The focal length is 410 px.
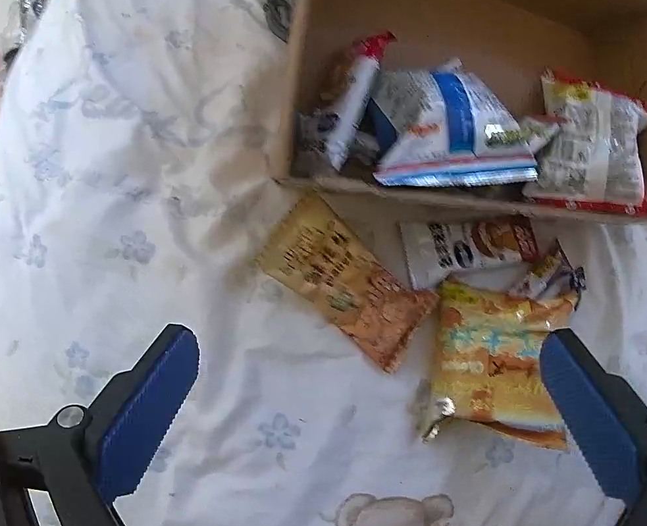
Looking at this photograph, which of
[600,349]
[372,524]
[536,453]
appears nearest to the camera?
[372,524]

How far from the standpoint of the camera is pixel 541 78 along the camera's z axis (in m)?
0.275

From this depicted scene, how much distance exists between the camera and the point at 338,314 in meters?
0.237

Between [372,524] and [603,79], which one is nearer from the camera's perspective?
[372,524]

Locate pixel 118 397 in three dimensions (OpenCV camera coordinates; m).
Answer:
(-0.045, 0.030, 0.078)

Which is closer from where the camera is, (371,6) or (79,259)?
(79,259)

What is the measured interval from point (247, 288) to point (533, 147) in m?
0.208

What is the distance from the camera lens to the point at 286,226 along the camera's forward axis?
8.78 inches

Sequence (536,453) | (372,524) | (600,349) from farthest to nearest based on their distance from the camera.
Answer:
(600,349)
(536,453)
(372,524)

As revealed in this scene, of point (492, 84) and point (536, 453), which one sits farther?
point (492, 84)

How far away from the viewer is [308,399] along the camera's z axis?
0.224m

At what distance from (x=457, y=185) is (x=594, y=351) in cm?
18.0

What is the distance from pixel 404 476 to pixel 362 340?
0.089m

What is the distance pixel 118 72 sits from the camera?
261mm

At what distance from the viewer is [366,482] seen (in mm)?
213

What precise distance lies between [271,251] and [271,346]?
5.5 cm

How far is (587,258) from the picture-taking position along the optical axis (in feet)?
0.926

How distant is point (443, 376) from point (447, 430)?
4.3cm

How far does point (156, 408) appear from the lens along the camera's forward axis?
0.086m

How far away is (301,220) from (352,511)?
6.79 inches

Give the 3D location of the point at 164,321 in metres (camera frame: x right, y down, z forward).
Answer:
(-0.092, 0.035, 0.221)

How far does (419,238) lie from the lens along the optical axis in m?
0.257

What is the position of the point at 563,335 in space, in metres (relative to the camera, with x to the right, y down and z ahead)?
(0.063, 0.021, 0.093)
